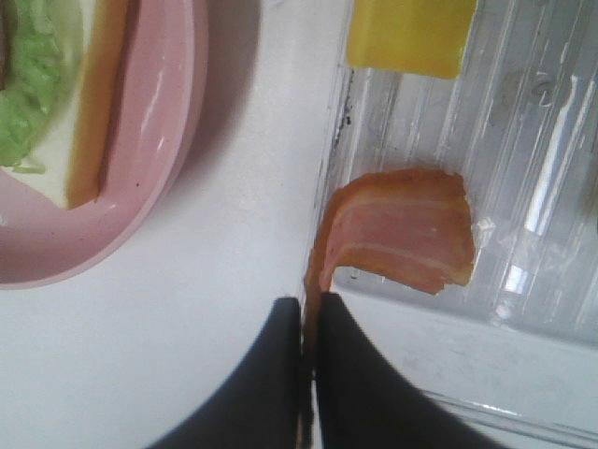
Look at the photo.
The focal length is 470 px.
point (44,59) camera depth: 0.163 m
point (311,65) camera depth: 0.173 m
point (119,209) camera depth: 0.194 m
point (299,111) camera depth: 0.179 m
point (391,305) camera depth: 0.195 m
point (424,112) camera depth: 0.169 m
